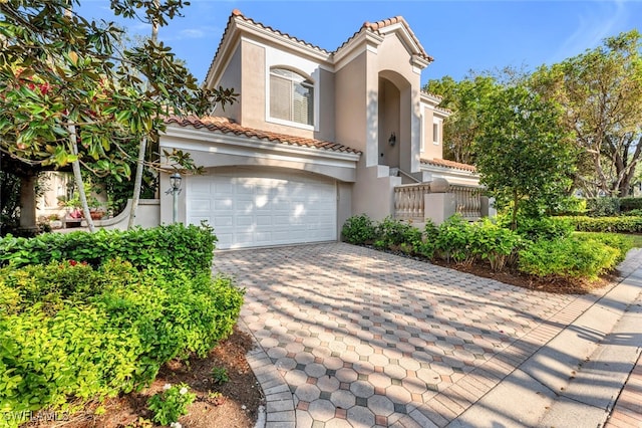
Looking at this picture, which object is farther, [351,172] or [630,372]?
[351,172]

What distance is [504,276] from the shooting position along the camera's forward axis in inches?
241

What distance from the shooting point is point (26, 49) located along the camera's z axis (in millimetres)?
2027

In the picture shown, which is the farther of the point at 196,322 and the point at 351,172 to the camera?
the point at 351,172

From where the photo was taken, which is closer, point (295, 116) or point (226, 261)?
point (226, 261)

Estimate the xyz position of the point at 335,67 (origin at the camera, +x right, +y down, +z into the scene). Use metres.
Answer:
(0.61, -6.12, 11.30)

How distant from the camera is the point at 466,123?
1870 centimetres

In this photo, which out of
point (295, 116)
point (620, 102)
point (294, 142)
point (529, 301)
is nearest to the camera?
point (529, 301)

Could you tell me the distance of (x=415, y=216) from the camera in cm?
877

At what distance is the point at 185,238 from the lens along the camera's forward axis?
4266 millimetres

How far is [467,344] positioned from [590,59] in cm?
1980

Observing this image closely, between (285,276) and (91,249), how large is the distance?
336 cm

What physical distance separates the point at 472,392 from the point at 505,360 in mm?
832

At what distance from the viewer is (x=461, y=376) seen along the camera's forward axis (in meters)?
2.70

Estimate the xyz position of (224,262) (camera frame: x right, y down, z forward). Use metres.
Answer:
(-2.55, 1.28, 7.12)

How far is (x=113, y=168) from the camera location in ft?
7.64

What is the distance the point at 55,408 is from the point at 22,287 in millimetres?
1627

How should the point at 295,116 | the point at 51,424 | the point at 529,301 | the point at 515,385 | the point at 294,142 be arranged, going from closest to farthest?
1. the point at 51,424
2. the point at 515,385
3. the point at 529,301
4. the point at 294,142
5. the point at 295,116

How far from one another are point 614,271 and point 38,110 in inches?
418

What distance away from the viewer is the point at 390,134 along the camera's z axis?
12461 mm

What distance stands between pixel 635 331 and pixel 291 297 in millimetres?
4968

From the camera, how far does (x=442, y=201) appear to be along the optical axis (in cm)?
784

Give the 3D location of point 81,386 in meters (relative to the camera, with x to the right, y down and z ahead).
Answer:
(-1.57, 1.13, 1.77)
